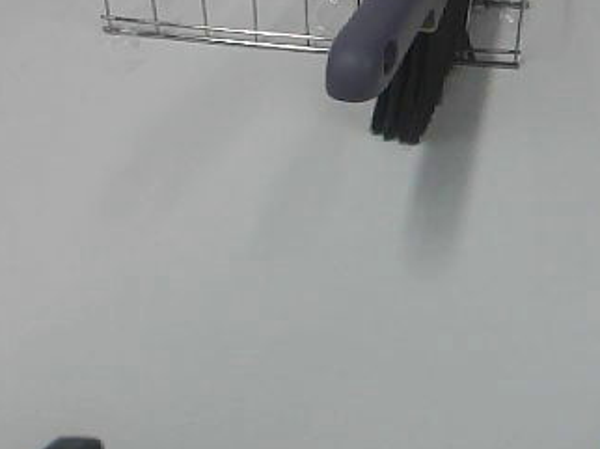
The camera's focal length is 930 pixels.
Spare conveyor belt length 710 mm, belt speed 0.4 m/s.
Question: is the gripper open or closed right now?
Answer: Can't tell, since only one dark tip that may be a finger shows at the bottom-left edge.

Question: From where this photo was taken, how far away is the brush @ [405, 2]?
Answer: 0.460m

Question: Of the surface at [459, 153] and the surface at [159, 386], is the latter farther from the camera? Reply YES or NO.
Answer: NO

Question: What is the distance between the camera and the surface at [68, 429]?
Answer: 0.432m

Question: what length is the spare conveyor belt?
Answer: The spare conveyor belt is 710 mm long.

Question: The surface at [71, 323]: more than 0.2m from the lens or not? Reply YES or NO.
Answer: YES

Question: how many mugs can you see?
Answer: There are no mugs in view.

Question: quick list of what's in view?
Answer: Metal wire rack, brush-like tool with black bristles and grey-purple handle, pale surface, dark tip at bottom left

